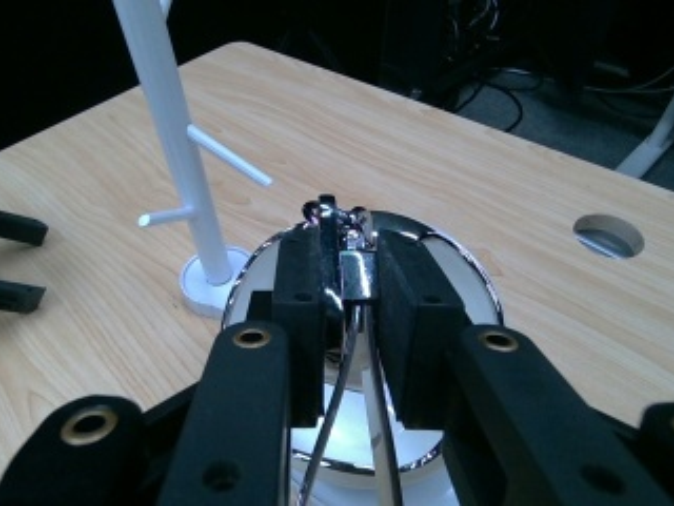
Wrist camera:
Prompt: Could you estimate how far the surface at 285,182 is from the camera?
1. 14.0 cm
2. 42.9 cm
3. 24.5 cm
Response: 2

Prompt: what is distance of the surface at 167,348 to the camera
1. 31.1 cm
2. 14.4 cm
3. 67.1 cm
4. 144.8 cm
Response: 1

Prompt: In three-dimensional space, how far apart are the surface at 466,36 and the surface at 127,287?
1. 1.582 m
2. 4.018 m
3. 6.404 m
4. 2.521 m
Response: 1

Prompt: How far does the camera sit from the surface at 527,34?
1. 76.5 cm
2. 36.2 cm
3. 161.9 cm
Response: 3

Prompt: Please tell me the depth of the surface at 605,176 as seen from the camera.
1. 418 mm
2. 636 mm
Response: 1

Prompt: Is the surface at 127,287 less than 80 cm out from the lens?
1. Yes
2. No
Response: 1

